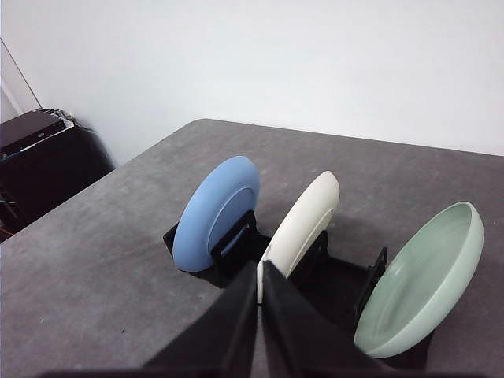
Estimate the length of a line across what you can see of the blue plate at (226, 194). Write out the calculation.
Physical size ≈ 18.4 cm
Edges: (176, 265), (251, 163)
Apparent size = √((251 - 176)² + (265 - 163)²) = 127 px
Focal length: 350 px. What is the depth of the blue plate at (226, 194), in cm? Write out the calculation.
Depth = focal length × physical size / apparent size = 350 × 18.4 / 127 = 50.7 cm
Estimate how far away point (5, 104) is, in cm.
212.7
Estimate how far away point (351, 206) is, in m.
0.651
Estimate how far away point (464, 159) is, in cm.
68.6
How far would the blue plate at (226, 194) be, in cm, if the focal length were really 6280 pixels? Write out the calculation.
Depth = focal length × physical size / apparent size = 6280 × 18.4 / 127 = 909.9 cm
